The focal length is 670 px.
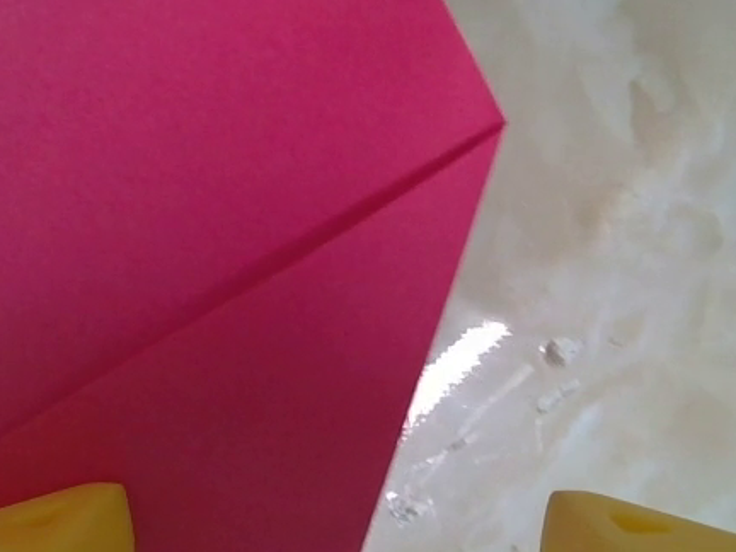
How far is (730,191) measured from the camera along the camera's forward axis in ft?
0.533

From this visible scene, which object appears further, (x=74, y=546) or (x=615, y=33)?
(x=615, y=33)

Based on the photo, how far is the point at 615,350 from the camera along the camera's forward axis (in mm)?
153

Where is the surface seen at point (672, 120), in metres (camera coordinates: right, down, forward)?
(0.069, -0.035, 0.155)

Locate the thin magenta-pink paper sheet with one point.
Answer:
[142, 167]

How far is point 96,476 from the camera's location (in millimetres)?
94

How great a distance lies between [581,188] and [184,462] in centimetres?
9.9

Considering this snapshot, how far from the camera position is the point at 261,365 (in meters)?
0.102

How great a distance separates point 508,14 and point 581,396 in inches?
3.26

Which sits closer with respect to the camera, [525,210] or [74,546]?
[74,546]

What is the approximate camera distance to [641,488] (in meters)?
0.158

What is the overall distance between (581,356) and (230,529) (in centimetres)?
8.5

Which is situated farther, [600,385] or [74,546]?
[600,385]

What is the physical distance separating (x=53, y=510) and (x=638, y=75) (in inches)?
5.55

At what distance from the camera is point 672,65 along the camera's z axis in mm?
154

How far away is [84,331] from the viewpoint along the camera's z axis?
9.1 cm

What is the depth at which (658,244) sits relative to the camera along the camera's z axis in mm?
155

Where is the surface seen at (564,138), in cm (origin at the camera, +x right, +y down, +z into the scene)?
(4.2, -2.9, 14.4)
